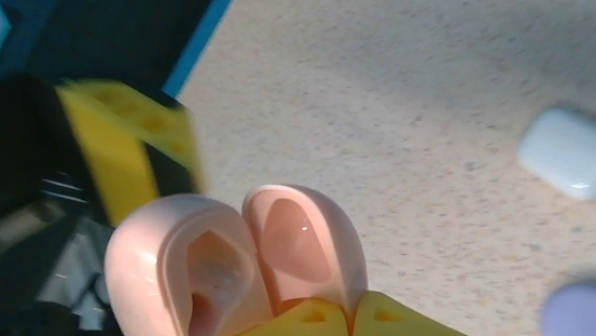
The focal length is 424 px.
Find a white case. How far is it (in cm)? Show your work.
Location: (574, 151)
Opposite edges: (552, 185), (594, 119)
Size in pixels = sqrt((594 - 552)^2 + (185 - 119)^2) = 78 px
Actual size: about 4.7 cm
Depth = focal length * actual size / size in pixels = 424 * 4.7 / 78 = 25.5 cm
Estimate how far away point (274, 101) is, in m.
0.473
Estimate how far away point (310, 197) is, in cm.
7.8
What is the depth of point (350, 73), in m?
0.413
